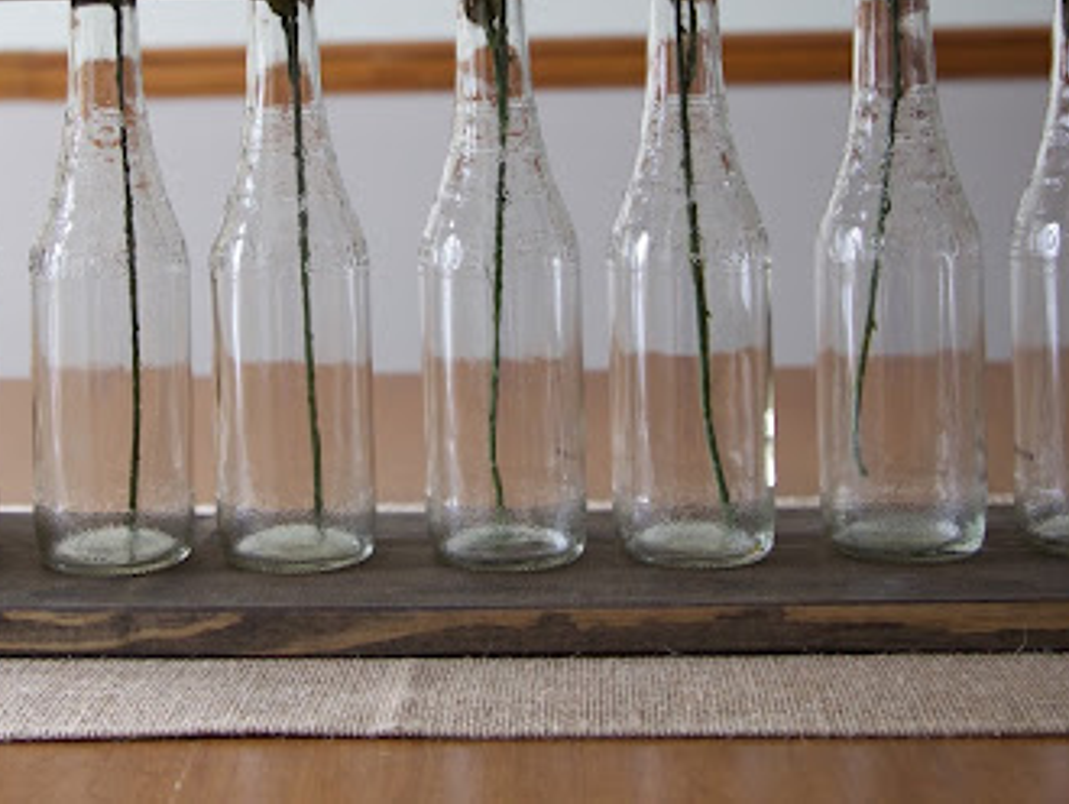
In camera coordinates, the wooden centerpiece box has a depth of 1.17 metres.
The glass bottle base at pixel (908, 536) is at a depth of 1.22 metres.
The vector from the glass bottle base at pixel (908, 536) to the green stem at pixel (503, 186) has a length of 0.20 metres.
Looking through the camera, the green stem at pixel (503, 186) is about 1.21 metres away.
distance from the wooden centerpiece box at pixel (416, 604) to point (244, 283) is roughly 0.14 metres
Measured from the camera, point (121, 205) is 1.22 metres away.
